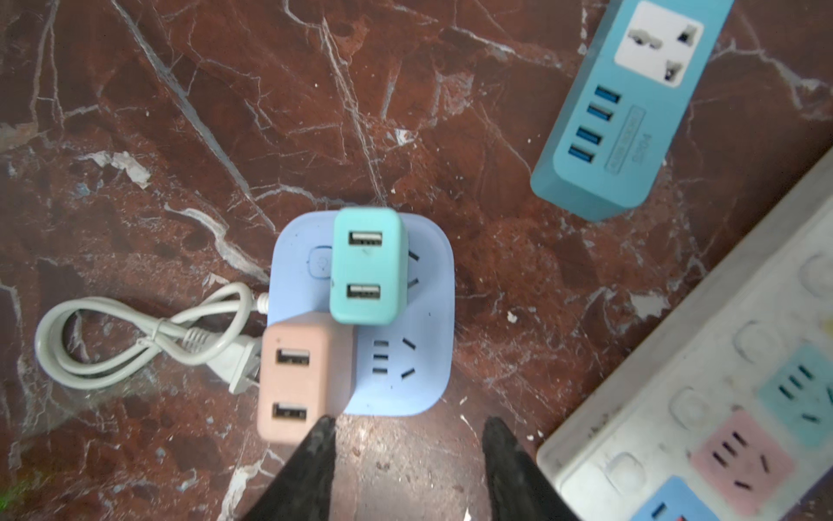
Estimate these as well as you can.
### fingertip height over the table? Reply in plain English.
I'd estimate 0.08 meters.

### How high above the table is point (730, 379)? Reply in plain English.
Its height is 0.03 meters.

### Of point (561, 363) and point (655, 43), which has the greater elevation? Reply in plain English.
Point (655, 43) is higher.

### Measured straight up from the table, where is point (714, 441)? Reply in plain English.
It's 0.03 meters up.

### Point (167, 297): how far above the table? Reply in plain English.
It's 0.00 meters up.

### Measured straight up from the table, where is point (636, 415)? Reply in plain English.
It's 0.03 meters up.

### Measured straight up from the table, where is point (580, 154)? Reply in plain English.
Its height is 0.03 meters.

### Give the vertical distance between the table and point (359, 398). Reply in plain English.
Its height is 0.03 meters.

